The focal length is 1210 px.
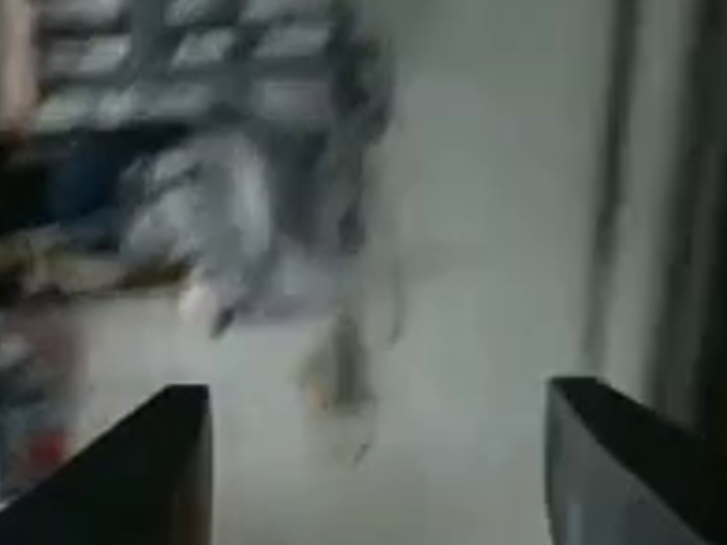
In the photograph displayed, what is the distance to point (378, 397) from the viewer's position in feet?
9.835

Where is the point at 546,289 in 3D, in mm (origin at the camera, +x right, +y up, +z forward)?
(315, -27, 2146)

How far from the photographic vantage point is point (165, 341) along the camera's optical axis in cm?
394.1

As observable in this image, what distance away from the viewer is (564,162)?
80.15 inches

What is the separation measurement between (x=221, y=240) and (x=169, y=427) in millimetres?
3346

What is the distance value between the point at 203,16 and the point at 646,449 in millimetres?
2848

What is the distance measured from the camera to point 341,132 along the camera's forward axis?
290.8cm

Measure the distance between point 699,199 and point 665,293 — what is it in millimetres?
26

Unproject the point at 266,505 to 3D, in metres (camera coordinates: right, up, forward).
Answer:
(-0.327, -0.768, 4.019)

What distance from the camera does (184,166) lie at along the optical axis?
3500 millimetres

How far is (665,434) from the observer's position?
0.094 metres

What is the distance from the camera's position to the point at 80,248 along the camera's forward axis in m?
3.431

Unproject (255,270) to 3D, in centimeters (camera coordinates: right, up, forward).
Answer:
(-29.7, 0.7, 326.2)

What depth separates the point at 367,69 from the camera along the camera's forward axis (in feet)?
9.208

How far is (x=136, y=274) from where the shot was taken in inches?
138.22

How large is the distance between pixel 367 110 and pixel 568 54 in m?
0.915
